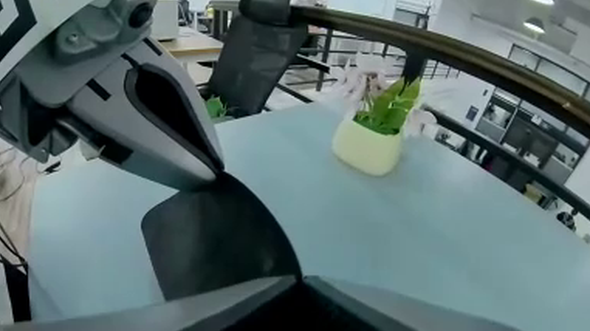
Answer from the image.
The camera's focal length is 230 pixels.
the flower pot at (372, 152) real width	69 mm
the flower pot at (372, 152) maximum length	120 mm
